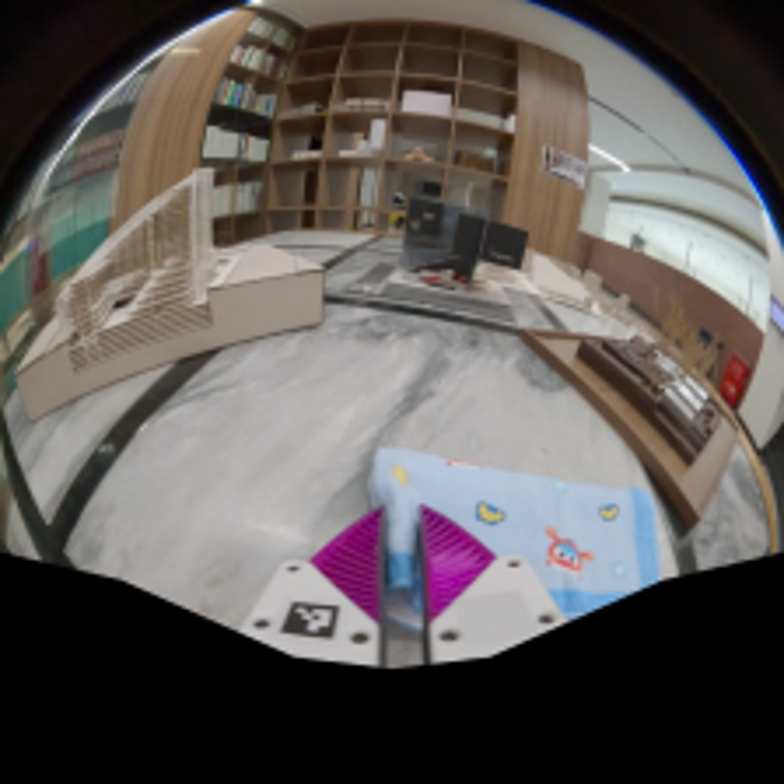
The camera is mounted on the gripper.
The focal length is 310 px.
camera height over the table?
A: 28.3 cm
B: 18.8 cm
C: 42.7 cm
B
